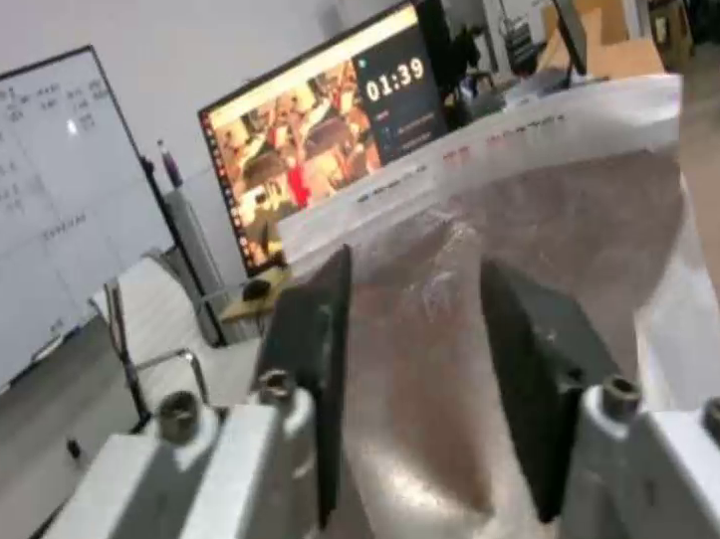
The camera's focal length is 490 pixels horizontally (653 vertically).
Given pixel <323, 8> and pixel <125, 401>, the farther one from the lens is pixel <323, 8>.
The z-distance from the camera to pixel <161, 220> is 3.19 meters.
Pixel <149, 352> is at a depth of 2.32 meters.
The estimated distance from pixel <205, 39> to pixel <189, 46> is 0.17 meters.
